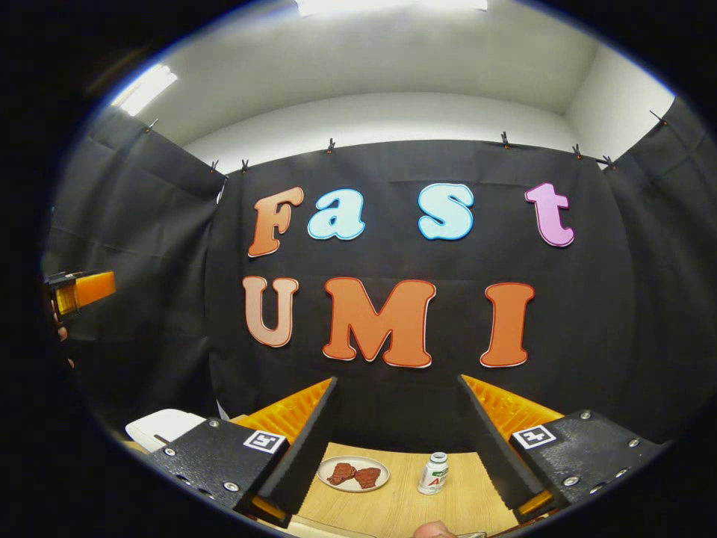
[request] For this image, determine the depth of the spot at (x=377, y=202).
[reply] 83.0cm.
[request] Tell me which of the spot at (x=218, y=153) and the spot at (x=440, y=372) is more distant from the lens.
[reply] The more distant is the spot at (x=218, y=153).
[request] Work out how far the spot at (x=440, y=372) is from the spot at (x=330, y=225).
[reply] It comes to 69.0cm.
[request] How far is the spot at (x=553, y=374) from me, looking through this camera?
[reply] Somewhere near 51.9cm.
